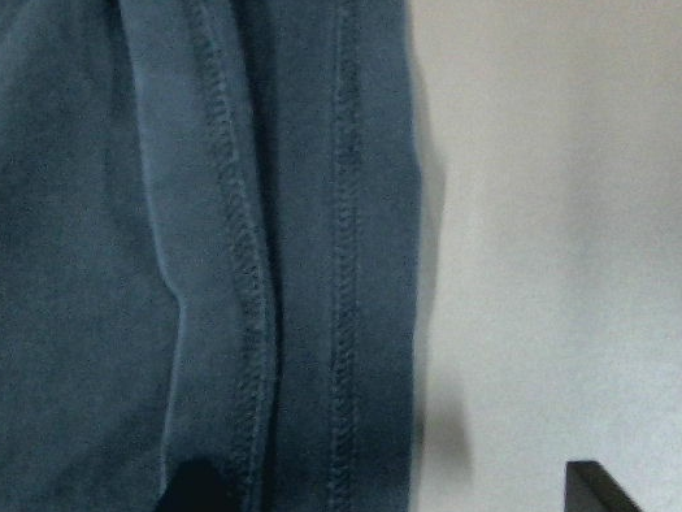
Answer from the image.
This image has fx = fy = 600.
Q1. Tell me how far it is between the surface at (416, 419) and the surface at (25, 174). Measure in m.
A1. 0.124 m.

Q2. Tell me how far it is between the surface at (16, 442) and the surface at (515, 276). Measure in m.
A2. 0.140 m.

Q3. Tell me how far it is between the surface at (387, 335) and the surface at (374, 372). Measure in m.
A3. 0.010 m.

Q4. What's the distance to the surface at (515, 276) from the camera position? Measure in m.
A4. 0.175 m.

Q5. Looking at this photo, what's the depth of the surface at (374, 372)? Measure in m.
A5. 0.162 m.

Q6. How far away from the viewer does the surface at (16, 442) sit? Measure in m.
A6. 0.150 m.

